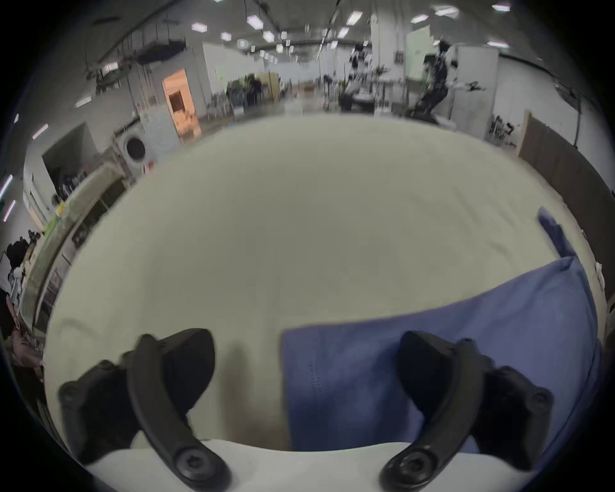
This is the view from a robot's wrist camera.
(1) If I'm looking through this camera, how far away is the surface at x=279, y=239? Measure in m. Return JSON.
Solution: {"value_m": 0.159}
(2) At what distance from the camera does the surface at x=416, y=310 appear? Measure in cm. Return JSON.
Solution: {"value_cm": 10.5}
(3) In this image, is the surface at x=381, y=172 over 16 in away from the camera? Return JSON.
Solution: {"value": false}
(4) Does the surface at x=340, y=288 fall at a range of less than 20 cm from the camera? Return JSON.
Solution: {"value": true}
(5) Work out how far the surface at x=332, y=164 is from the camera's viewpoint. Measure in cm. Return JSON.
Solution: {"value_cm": 25.3}
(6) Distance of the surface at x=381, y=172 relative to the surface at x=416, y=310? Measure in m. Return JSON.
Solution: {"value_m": 0.200}
